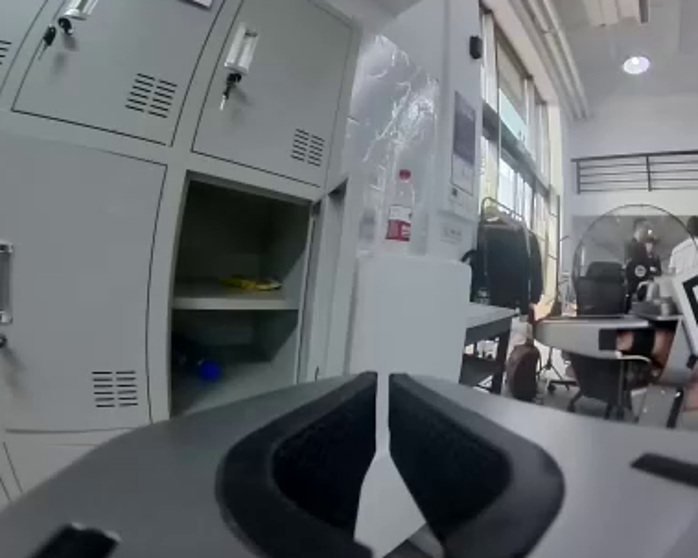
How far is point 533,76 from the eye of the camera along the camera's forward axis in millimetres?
3570

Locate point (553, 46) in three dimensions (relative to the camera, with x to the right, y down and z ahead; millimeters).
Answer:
(3386, -3823, 2940)

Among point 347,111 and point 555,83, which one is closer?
point 347,111

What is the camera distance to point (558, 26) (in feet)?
8.308

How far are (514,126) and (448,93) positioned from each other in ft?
8.534

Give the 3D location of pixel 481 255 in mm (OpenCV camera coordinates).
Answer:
(976, -162, 1905)

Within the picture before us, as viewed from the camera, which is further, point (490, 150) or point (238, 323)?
point (490, 150)

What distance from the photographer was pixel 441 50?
1.400m

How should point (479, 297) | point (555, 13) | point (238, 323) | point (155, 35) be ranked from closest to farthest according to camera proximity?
point (155, 35) → point (238, 323) → point (479, 297) → point (555, 13)

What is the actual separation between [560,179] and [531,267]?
3.956m

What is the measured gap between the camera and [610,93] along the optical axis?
352.4 centimetres

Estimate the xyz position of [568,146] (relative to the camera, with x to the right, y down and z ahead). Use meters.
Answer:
(4.740, -2.781, 4.517)

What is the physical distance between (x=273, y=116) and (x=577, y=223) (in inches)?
257.52

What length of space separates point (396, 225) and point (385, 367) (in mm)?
353

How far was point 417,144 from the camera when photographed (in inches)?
32.66

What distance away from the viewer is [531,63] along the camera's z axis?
10.773 feet

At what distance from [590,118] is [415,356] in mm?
7029

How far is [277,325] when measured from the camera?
0.757m

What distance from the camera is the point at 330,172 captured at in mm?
556

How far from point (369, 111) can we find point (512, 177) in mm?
3238

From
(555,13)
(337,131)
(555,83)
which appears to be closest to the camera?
(337,131)

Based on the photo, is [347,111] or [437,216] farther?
[437,216]

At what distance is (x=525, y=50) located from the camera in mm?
3054
